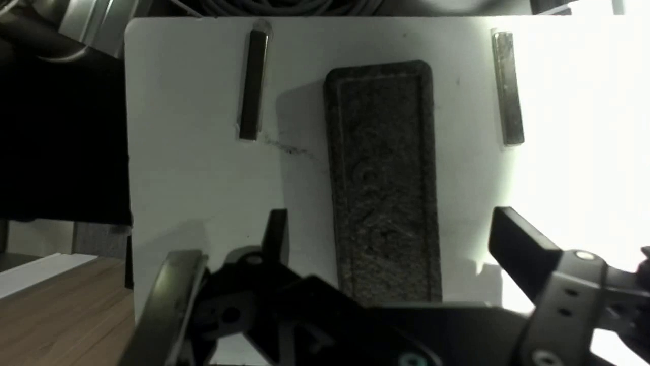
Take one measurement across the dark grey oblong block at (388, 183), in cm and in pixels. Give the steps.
Real size ≈ 4.9 cm
Edges: (331, 186), (435, 181)
Size in the image = √((435 - 331)² + (186 - 181)²) = 104 px
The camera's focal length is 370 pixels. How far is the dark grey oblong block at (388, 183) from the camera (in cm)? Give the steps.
Depth = focal length · real size / size in the image = 370 · 4.9 / 104 = 17.4 cm
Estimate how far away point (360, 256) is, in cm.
18.0
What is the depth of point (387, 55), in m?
0.199
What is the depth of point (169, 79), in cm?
21.1
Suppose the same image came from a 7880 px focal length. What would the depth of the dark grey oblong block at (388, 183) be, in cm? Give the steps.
Depth = focal length · real size / size in the image = 7880 · 4.9 / 104 = 371.3 cm
